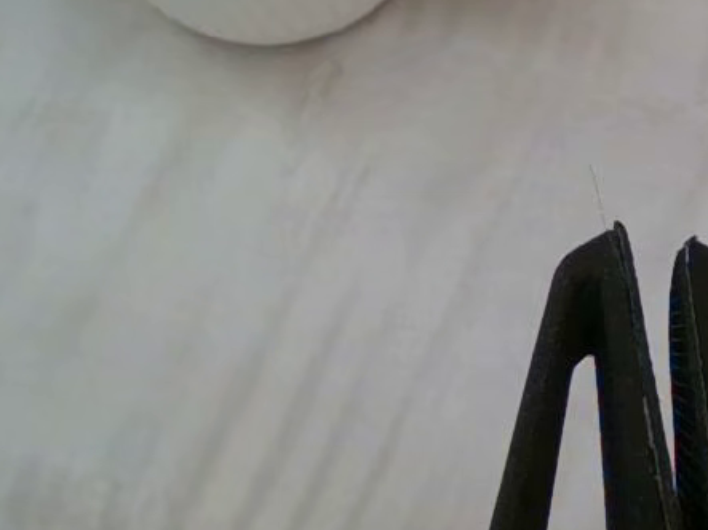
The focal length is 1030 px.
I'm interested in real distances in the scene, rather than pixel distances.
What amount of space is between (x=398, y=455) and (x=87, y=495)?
0.256 ft

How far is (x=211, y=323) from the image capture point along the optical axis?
0.272 meters

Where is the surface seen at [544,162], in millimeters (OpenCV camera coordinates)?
(48, -26, 257)

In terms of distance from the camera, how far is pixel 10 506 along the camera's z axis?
274mm

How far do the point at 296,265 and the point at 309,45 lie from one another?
6.1 cm

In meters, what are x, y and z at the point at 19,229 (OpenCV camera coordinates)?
(-0.085, -0.009, 0.294)

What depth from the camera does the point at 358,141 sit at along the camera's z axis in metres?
0.274

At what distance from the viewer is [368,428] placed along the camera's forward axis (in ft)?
0.830

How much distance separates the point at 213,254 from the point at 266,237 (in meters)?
0.014

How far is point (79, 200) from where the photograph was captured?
0.957 ft

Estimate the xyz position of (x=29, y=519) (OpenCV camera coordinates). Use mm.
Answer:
(-77, 63, 272)

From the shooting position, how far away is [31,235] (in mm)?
293

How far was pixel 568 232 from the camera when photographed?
9.86 inches

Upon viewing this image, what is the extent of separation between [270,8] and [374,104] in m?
0.035

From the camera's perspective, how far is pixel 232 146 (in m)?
0.283

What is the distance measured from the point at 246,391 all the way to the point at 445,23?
0.108 metres

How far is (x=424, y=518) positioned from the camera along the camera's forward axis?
24.3 cm

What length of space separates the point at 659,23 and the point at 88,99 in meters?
0.153
